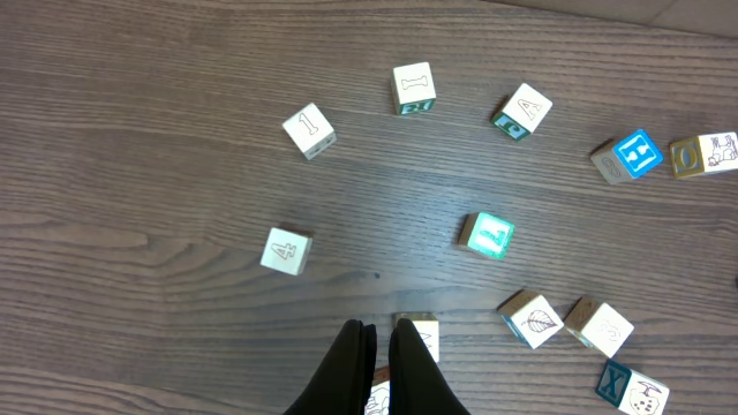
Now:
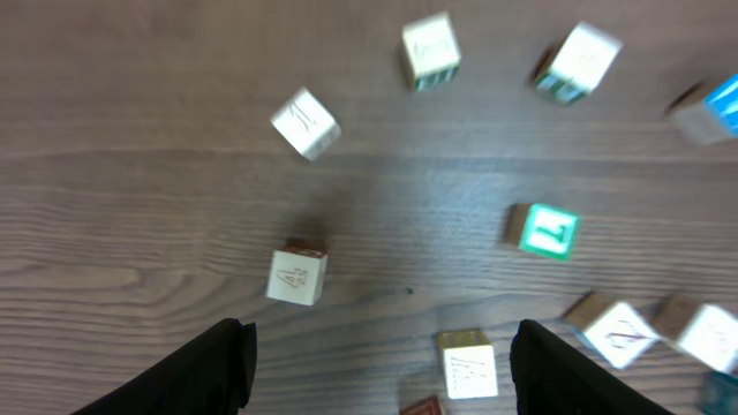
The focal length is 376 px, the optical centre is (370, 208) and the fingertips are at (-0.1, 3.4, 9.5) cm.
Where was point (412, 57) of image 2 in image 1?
[399, 89]
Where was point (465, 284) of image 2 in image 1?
[422, 274]
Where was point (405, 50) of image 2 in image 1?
[394, 83]
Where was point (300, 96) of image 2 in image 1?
[308, 107]
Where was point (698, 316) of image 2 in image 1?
[596, 312]
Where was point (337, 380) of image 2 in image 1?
[308, 346]
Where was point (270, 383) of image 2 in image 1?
[251, 343]
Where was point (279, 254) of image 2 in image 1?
[275, 230]
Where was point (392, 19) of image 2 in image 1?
[387, 58]
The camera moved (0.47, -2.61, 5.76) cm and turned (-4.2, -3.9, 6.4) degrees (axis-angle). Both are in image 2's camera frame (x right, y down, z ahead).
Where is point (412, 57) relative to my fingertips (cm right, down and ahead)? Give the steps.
Same point in image 1: (399, 89)
Lens distortion: small
Corrected for the turn = (399, 89) rotated by (4.2, 3.9, -6.4) degrees = (410, 53)
Disparity in y = 53 - 57 = -4 px, too small to triangulate
Depth by eye ≈ 24.0 cm
Right of the camera = (x - centre x) × depth / focal length = (412 - 370) × 24.0 / 376 = 2.7 cm
Down from the camera = (y - centre y) × depth / focal length = (57 - 208) × 24.0 / 376 = -9.6 cm
From the fingertips = (right, down, depth) - fingertips = (2.7, -9.6, 24.0) - (-0.1, 3.4, 9.5) = (2.8, -13.0, 14.5) cm
Between the fingers? no
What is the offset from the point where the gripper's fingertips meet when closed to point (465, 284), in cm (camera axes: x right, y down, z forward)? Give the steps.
Same point in image 1: (422, 274)
Lens distortion: small
Corrected for the turn = (422, 274) rotated by (4.2, 3.9, -6.4) degrees = (453, 239)
Disparity in y = 239 - 284 = -45 px
Pixels from centre = 239 - 208 = 31 px
Depth = (focal length × move down - pixels from centre × move ahead) / disparity = (376 × (-2.61) - 31 × 5.76) / (-45) = (-981.36 - 178.56) / (-45) = -1159.92 / (-45) = 25.8 cm
Right of the camera = (x - centre x) × depth / focal length = (465 - 370) × 25.8 / 376 = 6.5 cm
Down from the camera = (y - centre y) × depth / focal length = (284 - 208) × 25.8 / 376 = 5.2 cm
From the fingertips = (right, down, depth) - fingertips = (6.5, 5.2, 25.8) - (-0.1, 3.4, 9.5) = (6.6, 1.8, 16.3) cm
Between the fingers? no
